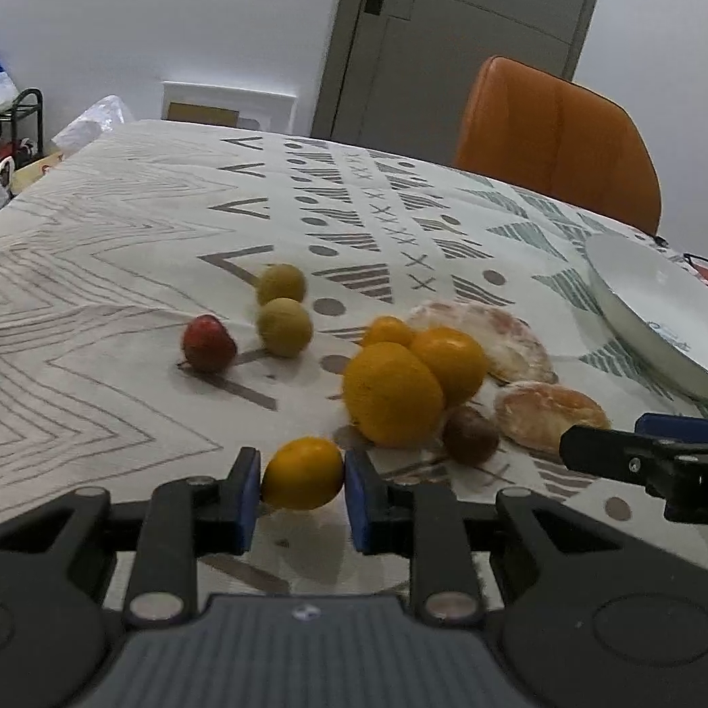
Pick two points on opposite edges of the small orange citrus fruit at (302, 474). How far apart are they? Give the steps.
Real size ≈ 2.1 cm
Endpoints: (302, 437), (302, 511)
Size in the image = 511 - 437 = 74 px
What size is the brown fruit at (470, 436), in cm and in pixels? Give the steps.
Real size ≈ 2.3 cm
Endpoints: (456, 462), (483, 414)
Size in the image = √((483 - 456)² + (462 - 414)²) = 55 px
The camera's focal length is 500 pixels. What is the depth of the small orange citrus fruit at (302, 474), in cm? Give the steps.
Distance from the camera = focal length · real size / size in the image = 500 · 2.1 / 74 = 14.2 cm
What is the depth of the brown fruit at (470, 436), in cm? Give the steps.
Distance from the camera = focal length · real size / size in the image = 500 · 2.3 / 55 = 20.9 cm
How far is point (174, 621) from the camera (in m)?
0.057
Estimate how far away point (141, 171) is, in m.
0.382
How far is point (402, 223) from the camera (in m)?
0.375
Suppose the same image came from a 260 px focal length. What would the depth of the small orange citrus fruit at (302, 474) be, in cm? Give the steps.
Distance from the camera = focal length · real size / size in the image = 260 · 2.1 / 74 = 7.4 cm
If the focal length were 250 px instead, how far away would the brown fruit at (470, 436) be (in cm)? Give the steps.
Distance from the camera = focal length · real size / size in the image = 250 · 2.3 / 55 = 10.5 cm
